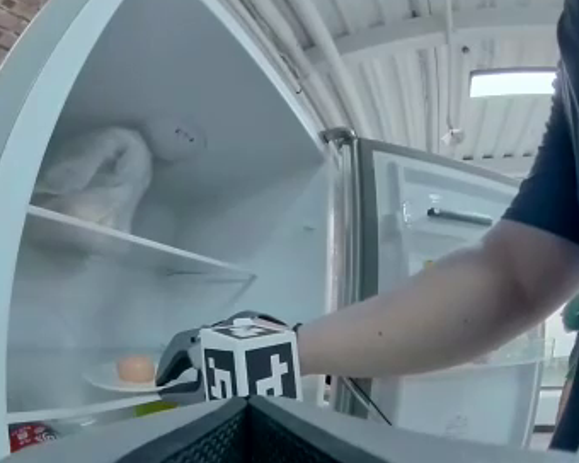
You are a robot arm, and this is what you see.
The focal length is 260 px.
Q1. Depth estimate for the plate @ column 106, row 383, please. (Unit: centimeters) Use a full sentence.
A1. The distance between the lens and the plate @ column 106, row 383 is 24.1 centimetres.

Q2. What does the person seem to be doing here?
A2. Handling a plate in a fridge

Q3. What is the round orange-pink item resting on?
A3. A white plate

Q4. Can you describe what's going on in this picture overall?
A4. A person's bare arm reaches into an open refrigerator, with a dark gripping device and a cube printed with black and white markers at the hand. Inside are shelves holding a pale plastic bag and a plate with a round, orange-pink item. The fridge door stands open under a white ceiling with a bright light.

